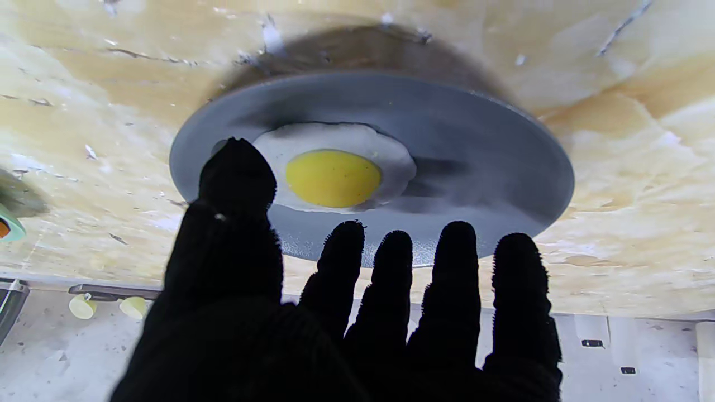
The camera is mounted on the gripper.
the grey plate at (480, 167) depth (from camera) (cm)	12.4
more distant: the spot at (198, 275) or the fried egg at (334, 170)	fried egg at (334, 170)
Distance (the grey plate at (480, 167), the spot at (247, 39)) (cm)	9.6
